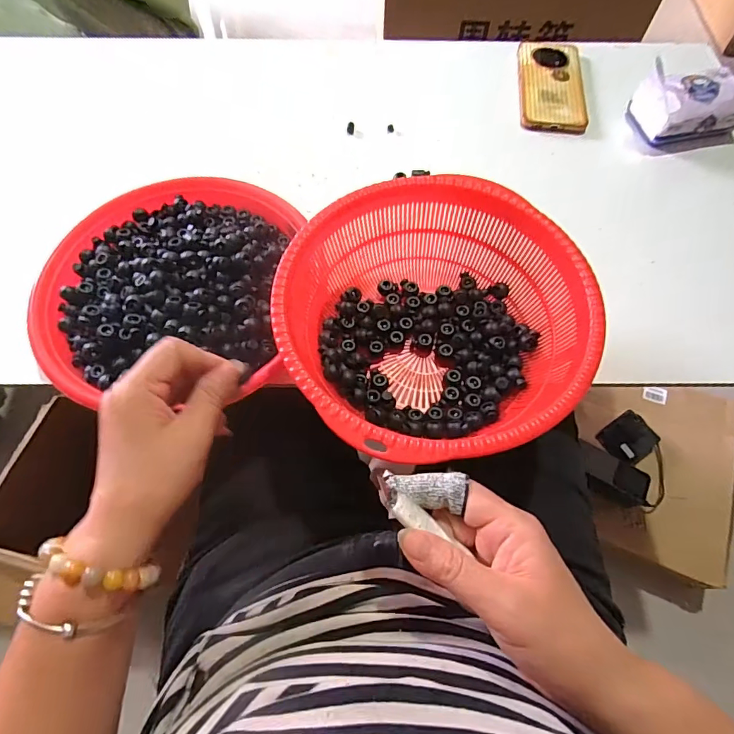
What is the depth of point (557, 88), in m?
0.571
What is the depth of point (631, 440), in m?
0.800
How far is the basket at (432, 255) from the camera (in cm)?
36.9
